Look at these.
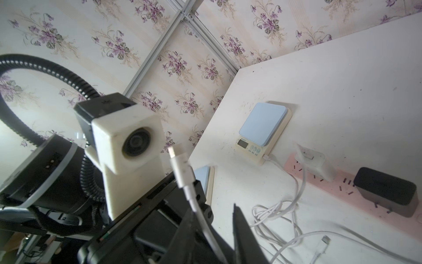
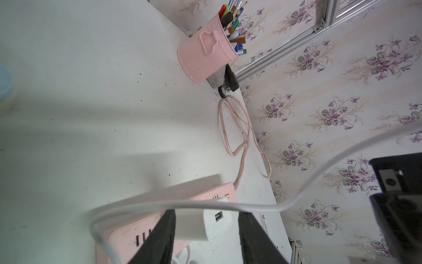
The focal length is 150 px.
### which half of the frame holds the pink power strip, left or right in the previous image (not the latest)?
right

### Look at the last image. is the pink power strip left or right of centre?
left

